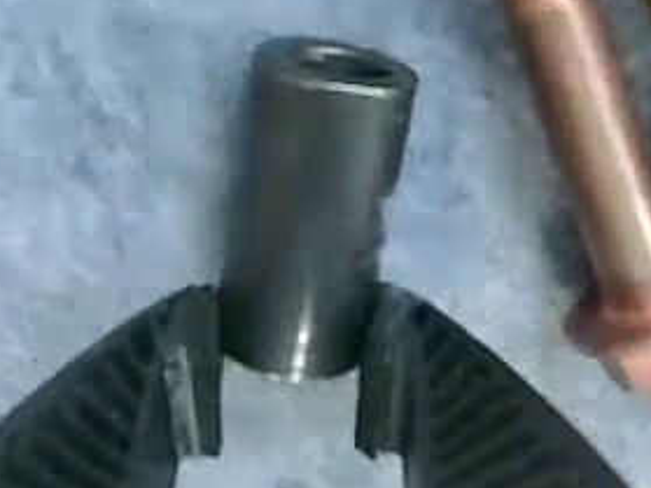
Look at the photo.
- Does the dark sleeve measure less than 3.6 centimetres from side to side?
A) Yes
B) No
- A)
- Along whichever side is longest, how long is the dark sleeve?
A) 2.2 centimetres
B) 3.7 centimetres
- B)
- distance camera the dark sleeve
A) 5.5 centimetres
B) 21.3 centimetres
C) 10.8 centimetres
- C)
